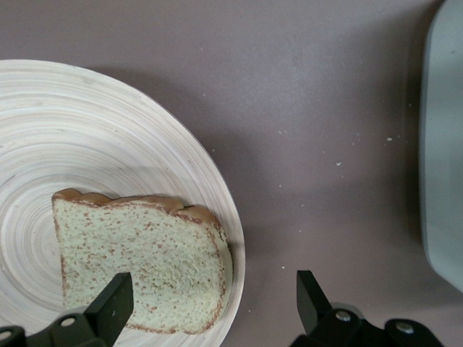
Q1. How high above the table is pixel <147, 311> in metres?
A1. 0.046 meters

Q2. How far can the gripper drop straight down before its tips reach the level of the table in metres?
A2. 0.094 meters

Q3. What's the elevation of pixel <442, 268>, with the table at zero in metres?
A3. 0.041 meters

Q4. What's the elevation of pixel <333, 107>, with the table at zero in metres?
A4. 0.000 meters

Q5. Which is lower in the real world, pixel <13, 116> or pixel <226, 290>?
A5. pixel <13, 116>

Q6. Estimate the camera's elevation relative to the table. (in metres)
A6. 0.243 meters

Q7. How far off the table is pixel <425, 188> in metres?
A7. 0.025 meters

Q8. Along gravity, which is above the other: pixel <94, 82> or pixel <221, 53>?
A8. pixel <94, 82>

